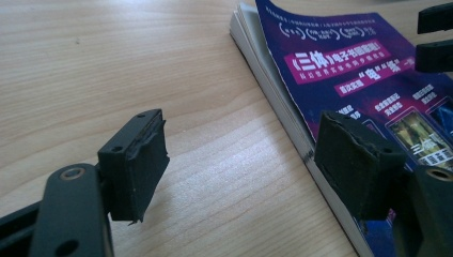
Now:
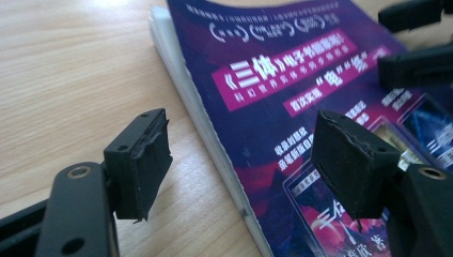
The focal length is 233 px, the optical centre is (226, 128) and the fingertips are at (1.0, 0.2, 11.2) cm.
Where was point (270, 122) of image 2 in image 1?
[325, 97]
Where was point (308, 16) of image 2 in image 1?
[350, 27]
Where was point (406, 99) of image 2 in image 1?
[432, 97]
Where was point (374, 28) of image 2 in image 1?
[404, 42]
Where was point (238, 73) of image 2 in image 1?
[301, 60]
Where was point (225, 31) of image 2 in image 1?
[289, 30]
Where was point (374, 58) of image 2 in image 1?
[405, 64]
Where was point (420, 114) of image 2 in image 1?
[444, 109]
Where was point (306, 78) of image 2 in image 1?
[351, 71]
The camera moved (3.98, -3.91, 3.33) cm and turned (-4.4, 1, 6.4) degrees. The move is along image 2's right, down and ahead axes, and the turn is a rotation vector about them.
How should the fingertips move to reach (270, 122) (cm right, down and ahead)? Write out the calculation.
In image 1: (325, 97)
Lens distortion: small
Without the rotation = (325, 97) rotated by (4.4, -1, -6.4) degrees = (317, 68)
Parallax in y = 68 - 122 = -54 px
Pixels from centre = 68 - 128 = -60 px
Depth = (focal length × move down - pixels from centre × move ahead) / parallax = (233 × (-3.91) - (-60) × 3.33) / (-54) = (-911.03 - (-199.8)) / (-54) = -711.23 / (-54) = 13.2 cm
Right of the camera = (x - centre x) × depth / focal length = (270 - 226) × 13.2 / 233 = 2.5 cm
Down from the camera = (y - centre y) × depth / focal length = (122 - 128) × 13.2 / 233 = -0.3 cm
From the fingertips = (right, down, depth) - fingertips = (2.5, -0.3, 13.2) - (1.0, 0.2, 11.2) = (1.5, -0.5, 2.0) cm
Is that point where the fingertips would close? no
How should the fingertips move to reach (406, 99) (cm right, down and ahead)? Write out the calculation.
In image 1: (432, 97)
Lens distortion: small
Without the rotation = (432, 97) rotated by (4.4, -1, -6.4) degrees = (423, 56)
Parallax in y = 56 - 99 = -43 px
Pixels from centre = 56 - 128 = -72 px
Depth = (focal length × move down - pixels from centre × move ahead) / parallax = (233 × (-3.91) - (-72) × 3.33) / (-43) = (-911.03 - (-239.76)) / (-43) = -671.27 / (-43) = 15.6 cm
Right of the camera ≈ 12.2 cm
Down from the camera ≈ -2.0 cm
From the fingertips = (right, down, depth) - fingertips = (12.2, -2.0, 15.6) - (1.0, 0.2, 11.2) = (11.2, -2.2, 4.4) cm
Is that point where the fingertips would close? no
